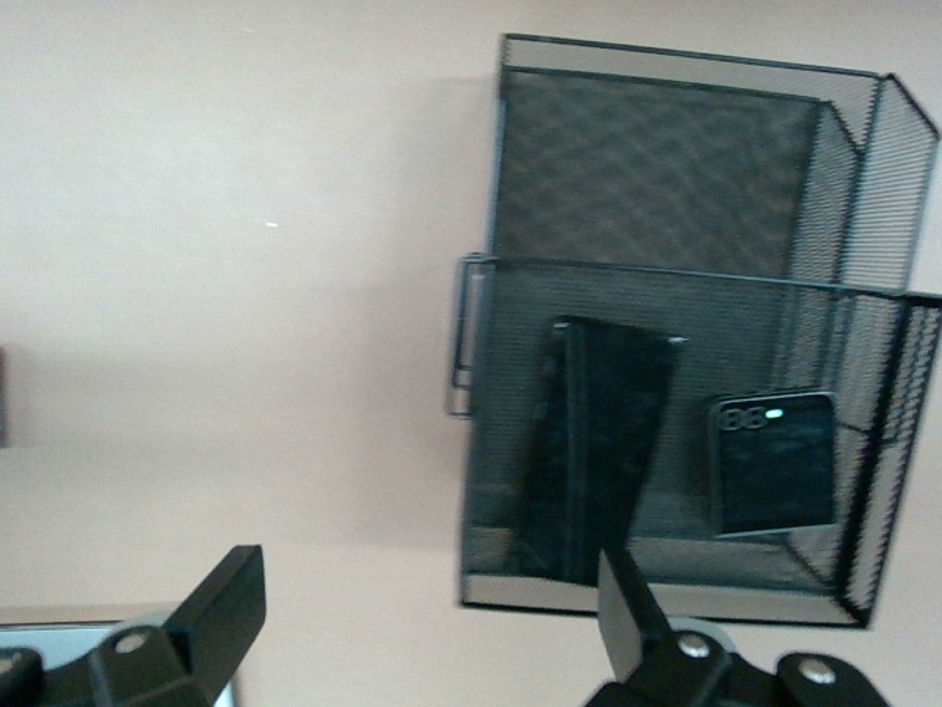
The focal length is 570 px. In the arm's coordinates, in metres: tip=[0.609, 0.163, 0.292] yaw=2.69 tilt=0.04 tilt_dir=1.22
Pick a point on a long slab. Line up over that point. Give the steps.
Long slab: pixel (596, 449)
Spot straight below the gripper: (455, 372)
Gap right in the picture ≈ 0.082 m
Gap up in the picture ≈ -0.019 m
Picture right, in the arm's axes = (cos(yaw), sin(yaw)) = (cos(2.69), sin(2.69)) = (-0.900, 0.436)
Picture up, in the arm's axes = (-sin(yaw), cos(yaw)) = (-0.436, -0.900)
Move = gap right × picture right + gap up × picture up = 0.082 × (-0.900, 0.436) + (-0.019) × (-0.436, -0.900) = (-0.066, 0.053) m
New position = tip + move = (0.609, 0.163) + (-0.066, 0.053) = (0.543, 0.216) m
Distance to move = √((-0.066)² + 0.053²) = 0.085 m
Lined up already (within 0.02 m)? 0.085 ≥ 0.02, so no
